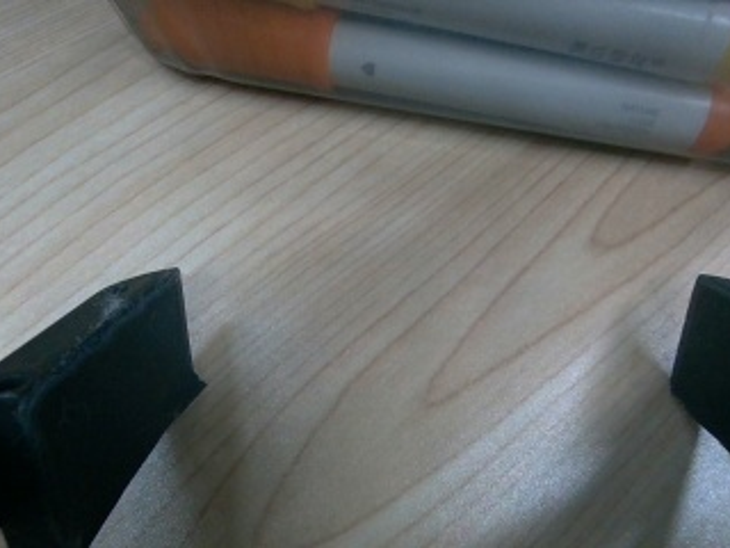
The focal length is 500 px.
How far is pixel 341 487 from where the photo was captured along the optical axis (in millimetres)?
90

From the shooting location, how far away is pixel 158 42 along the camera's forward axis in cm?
12.2

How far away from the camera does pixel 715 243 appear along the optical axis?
0.109 metres

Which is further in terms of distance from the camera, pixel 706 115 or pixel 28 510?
pixel 706 115

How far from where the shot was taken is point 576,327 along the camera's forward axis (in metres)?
0.101

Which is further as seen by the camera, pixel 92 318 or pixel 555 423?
pixel 555 423

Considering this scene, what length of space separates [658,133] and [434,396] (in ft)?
0.260

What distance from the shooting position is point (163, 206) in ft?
0.378

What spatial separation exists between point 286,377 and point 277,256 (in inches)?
1.06

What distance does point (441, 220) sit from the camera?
11.2 cm

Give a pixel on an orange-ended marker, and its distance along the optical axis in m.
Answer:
(518, 87), 0.113 m

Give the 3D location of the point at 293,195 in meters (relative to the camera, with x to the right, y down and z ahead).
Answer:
(-0.016, -0.018, 0.116)

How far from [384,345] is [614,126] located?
0.073 m

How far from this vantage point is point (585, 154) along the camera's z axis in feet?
0.392

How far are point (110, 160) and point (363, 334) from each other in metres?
0.075

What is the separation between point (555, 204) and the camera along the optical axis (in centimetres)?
11.4

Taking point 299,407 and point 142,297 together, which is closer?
point 142,297

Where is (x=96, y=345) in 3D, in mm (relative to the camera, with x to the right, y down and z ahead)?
(-34, 9, 65)
